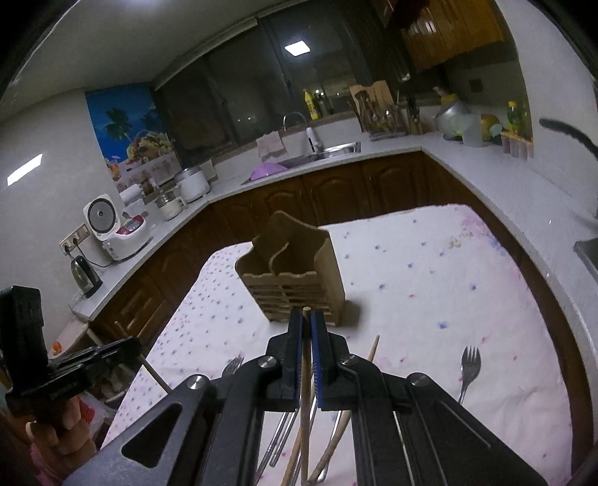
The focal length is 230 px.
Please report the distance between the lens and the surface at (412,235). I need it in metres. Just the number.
0.490
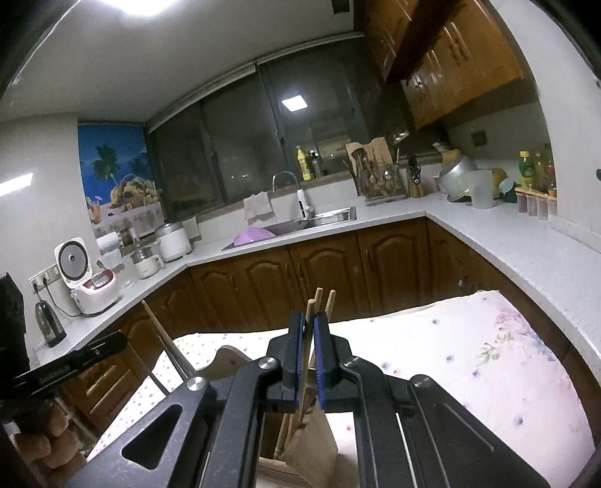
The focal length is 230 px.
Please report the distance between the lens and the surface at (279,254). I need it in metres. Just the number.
1.225
